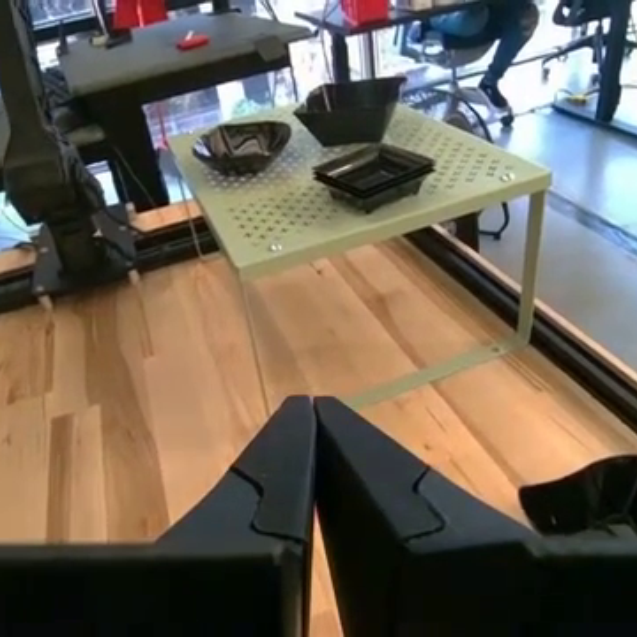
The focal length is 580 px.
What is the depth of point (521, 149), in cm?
291.9
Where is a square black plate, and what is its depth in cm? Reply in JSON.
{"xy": [381, 167], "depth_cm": 40.5}
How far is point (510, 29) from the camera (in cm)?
289.5
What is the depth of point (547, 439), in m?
0.40
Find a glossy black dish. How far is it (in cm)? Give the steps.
Pixel: (239, 149)
Endpoints: (193, 152), (285, 145)
Size in the image = sqrt((285 - 193)**2 + (152 - 145)**2) = 92 px
Real size ~ 7.8 cm
Depth = focal length * real size / size in the image = 580 * 7.8 / 92 = 49.2 cm
